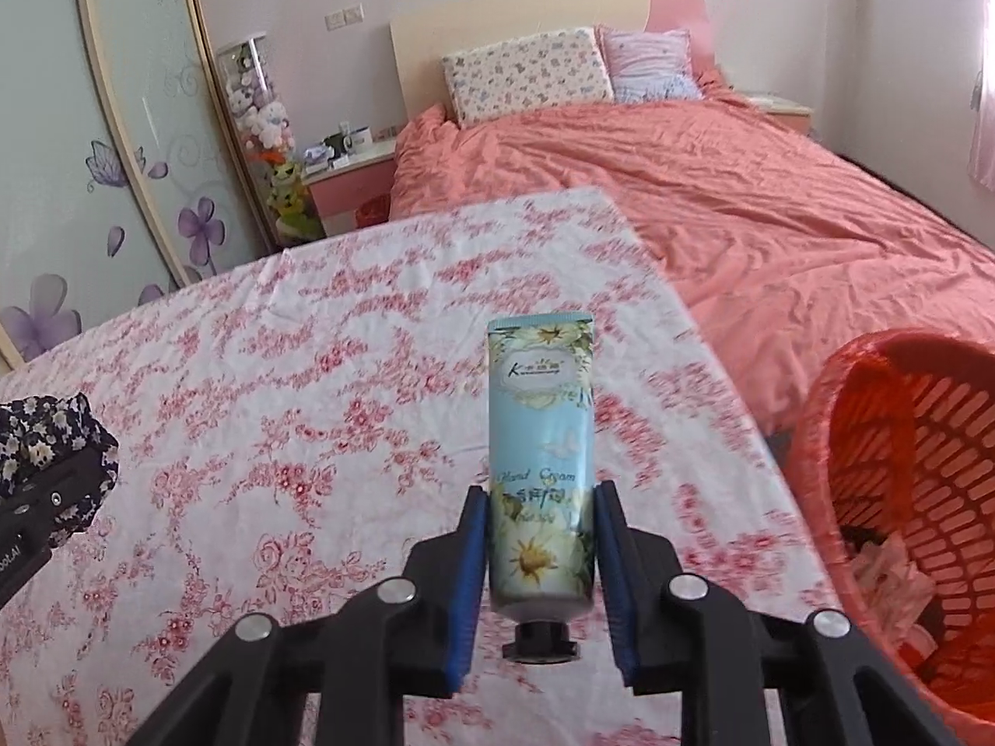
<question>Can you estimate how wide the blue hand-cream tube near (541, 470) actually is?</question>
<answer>It measures about 2.6 centimetres.</answer>
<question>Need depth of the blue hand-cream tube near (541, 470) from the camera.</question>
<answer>It's about 11.6 centimetres away.</answer>
